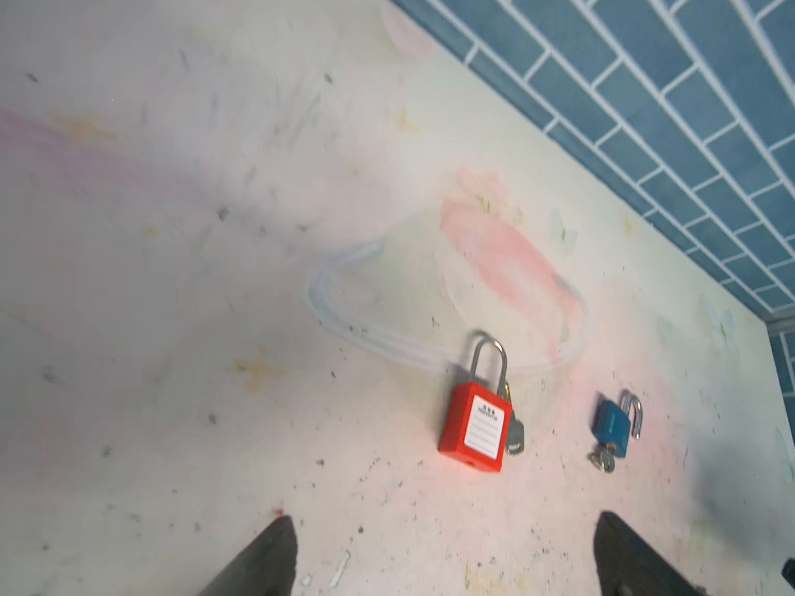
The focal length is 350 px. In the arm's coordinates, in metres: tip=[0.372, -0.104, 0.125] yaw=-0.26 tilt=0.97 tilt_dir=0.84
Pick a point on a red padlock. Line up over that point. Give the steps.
Red padlock: pixel (475, 425)
Spot straight below the gripper: (317, 501)
Error right in the picture ≈ 0.088 m
Error up in the picture ≈ 0.039 m
Picture right, in the arm's axes = (cos(yaw), sin(yaw)) = (cos(-0.26), sin(-0.26)) = (0.966, -0.257)
Picture up, in the arm's axes = (-sin(yaw), cos(yaw)) = (0.257, 0.966)
Move = error right × picture right + error up × picture up = 0.088 × (0.966, -0.257) + 0.039 × (0.257, 0.966) = (0.095, 0.015) m
Target = tip + move = (0.372, -0.104) + (0.095, 0.015) = (0.467, -0.089) m
Length of the move = √(0.095² + 0.015²) = 0.096 m
Lined up already (within 0.02 m)? 0.096 ≥ 0.02, so no
